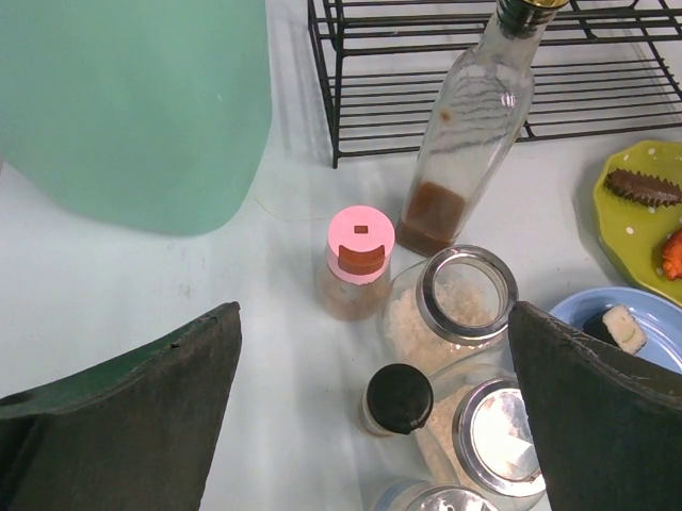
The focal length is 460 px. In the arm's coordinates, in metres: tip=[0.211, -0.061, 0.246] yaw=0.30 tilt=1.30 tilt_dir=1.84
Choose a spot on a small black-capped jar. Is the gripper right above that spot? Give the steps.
Small black-capped jar: at (396, 404)
Going straight down, the gripper lands at: (348, 404)
Error right in the picture: about 0.026 m
Error up in the picture: about -0.011 m
Picture right, in the arm's axes = (cos(yaw), sin(yaw)) = (cos(0.30), sin(0.30)) = (0.955, 0.296)
Picture up, in the arm's axes = (-sin(yaw), cos(yaw)) = (-0.296, 0.955)
Move = error right * picture right + error up * picture up = 0.026 * (0.955, 0.296) + (-0.011) * (-0.296, 0.955) = (0.028, -0.003) m
Target = tip + move = (0.211, -0.061) + (0.028, -0.003) = (0.239, -0.064) m
Length of the move = sqrt(0.028^2 + (-0.003)^2) = 0.028 m
Lined up (within 0.02 m)? 0.028 >= 0.02, so no
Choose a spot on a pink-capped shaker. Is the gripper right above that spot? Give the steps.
Pink-capped shaker: at (352, 274)
Going straight down, the gripper lands at: (348, 404)
Error right in the picture: about -0.003 m
Error up in the picture: about 0.076 m
Picture right, in the arm's axes = (cos(yaw), sin(yaw)) = (cos(0.30), sin(0.30)) = (0.955, 0.296)
Picture up, in the arm's axes = (-sin(yaw), cos(yaw)) = (-0.296, 0.955)
Move = error right * picture right + error up * picture up = -0.003 * (0.955, 0.296) + 0.076 * (-0.296, 0.955) = (-0.025, 0.072) m
Target = tip + move = (0.211, -0.061) + (-0.025, 0.072) = (0.186, 0.011) m
Length of the move = sqrt((-0.025)^2 + 0.072^2) = 0.076 m
Lined up (within 0.02 m)? 0.076 >= 0.02, so no
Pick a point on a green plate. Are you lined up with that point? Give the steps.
Green plate: at (637, 226)
Going straight down, the gripper lands at: (348, 404)
Error right in the picture: about 0.288 m
Error up in the picture: about 0.175 m
Picture right, in the arm's axes = (cos(yaw), sin(yaw)) = (cos(0.30), sin(0.30)) = (0.955, 0.296)
Picture up, in the arm's axes = (-sin(yaw), cos(yaw)) = (-0.296, 0.955)
Move = error right * picture right + error up * picture up = 0.288 * (0.955, 0.296) + 0.175 * (-0.296, 0.955) = (0.223, 0.252) m
Target = tip + move = (0.211, -0.061) + (0.223, 0.252) = (0.434, 0.191) m
Length of the move = sqrt(0.223^2 + 0.252^2) = 0.337 m
Lined up (within 0.02 m)? 0.337 >= 0.02, so no
